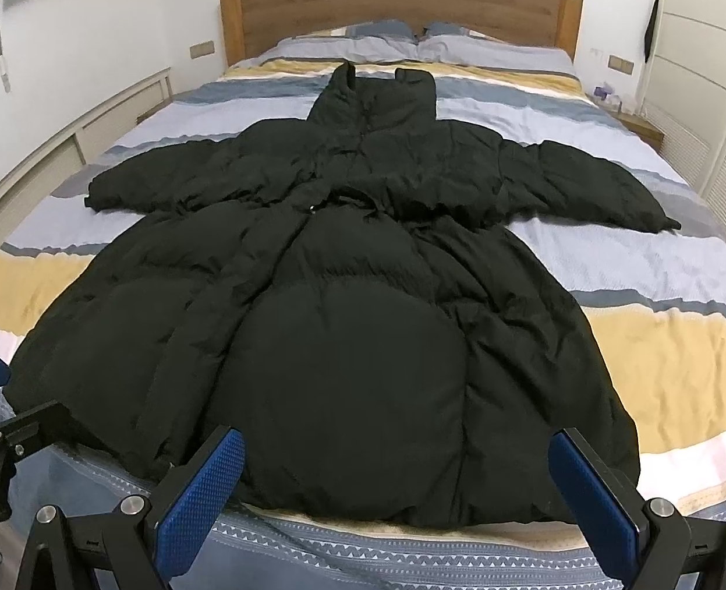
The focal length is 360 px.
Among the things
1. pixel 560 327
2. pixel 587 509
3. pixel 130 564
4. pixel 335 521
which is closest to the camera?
pixel 130 564

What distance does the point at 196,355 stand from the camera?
227 millimetres

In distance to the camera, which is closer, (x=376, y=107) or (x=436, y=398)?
(x=436, y=398)

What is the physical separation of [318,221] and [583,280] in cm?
30.6

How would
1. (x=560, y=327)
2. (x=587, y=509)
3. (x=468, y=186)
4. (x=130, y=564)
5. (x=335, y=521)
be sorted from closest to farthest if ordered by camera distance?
(x=130, y=564) → (x=587, y=509) → (x=335, y=521) → (x=560, y=327) → (x=468, y=186)

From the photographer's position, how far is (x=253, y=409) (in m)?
0.210

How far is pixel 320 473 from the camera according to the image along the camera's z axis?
0.191 meters

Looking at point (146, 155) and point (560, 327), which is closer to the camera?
point (560, 327)

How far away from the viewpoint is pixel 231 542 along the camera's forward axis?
0.198m

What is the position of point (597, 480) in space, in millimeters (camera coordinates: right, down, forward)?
(60, 47, 69)

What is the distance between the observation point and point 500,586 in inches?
6.34

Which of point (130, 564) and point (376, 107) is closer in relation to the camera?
point (130, 564)

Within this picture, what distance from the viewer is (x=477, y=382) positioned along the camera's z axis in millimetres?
243

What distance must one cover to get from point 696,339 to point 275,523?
1.621 ft

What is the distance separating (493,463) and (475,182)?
0.298 metres

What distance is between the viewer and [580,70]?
1405 mm

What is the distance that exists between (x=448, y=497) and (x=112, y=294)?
0.338 m

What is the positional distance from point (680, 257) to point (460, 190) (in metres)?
0.392

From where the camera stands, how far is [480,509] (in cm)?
18.1

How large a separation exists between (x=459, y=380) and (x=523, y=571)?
0.150m

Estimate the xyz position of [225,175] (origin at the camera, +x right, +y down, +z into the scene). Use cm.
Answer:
(-20.0, -17.4, 47.0)

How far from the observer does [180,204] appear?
0.436 metres

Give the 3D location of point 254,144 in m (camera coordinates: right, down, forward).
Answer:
(-0.192, -0.264, 0.569)
